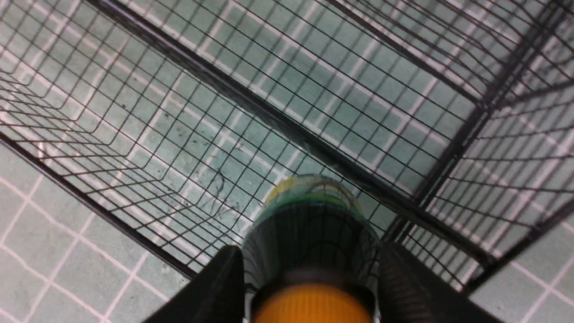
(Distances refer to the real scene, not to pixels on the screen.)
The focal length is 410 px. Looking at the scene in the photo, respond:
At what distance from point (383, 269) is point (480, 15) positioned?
23.6cm

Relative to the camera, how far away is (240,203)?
0.291 meters

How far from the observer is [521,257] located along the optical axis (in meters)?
0.278

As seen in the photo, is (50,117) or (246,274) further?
(50,117)

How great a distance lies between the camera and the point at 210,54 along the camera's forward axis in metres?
0.291

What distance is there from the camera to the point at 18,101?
30.4cm

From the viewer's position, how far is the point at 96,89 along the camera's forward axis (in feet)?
0.981

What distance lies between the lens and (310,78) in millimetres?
284

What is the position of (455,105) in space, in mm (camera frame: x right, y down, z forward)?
(109, -43, 279)

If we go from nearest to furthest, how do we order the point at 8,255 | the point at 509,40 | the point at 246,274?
the point at 246,274 → the point at 509,40 → the point at 8,255

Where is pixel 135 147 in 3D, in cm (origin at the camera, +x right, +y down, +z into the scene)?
(-11.6, -1.5, 29.7)

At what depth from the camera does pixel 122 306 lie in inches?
11.76

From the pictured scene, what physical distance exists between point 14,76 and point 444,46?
31.4cm

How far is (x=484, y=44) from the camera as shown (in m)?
0.277

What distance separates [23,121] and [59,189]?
0.058m

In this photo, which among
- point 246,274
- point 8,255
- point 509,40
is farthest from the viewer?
point 8,255

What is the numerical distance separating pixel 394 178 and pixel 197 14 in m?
0.181

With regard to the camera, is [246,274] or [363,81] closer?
[246,274]

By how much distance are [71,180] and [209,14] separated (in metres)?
0.158

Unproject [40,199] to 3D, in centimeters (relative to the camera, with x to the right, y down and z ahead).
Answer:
(-18.9, 2.3, 30.3)

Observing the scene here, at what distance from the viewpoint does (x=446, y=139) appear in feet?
0.916

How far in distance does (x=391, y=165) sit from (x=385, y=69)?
66 mm
